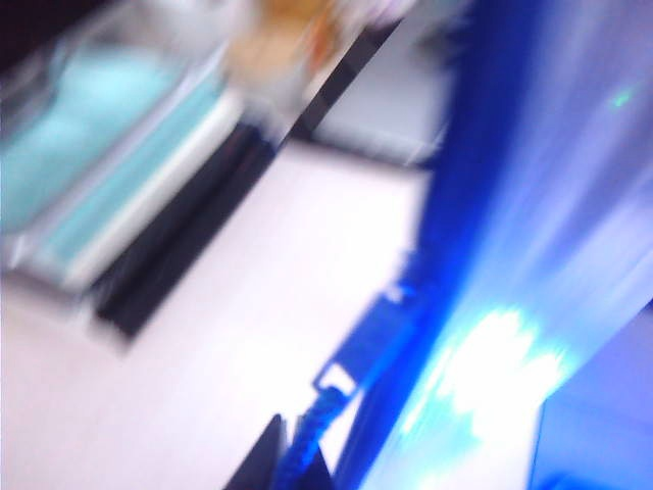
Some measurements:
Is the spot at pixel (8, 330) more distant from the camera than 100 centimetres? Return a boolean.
false
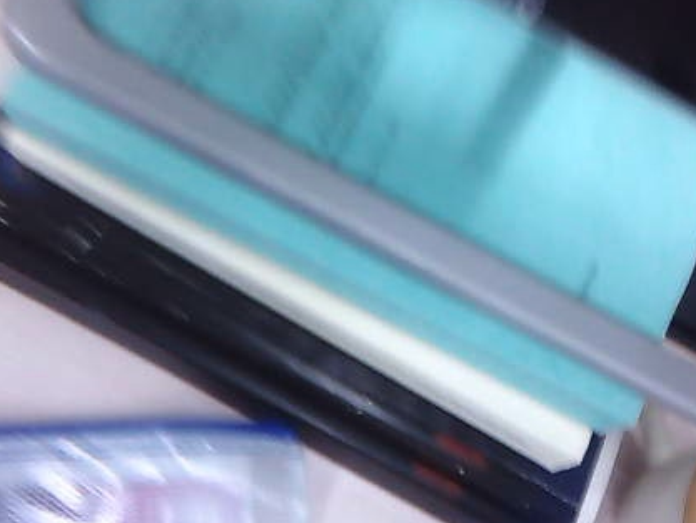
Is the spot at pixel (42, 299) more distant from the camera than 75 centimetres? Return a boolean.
false
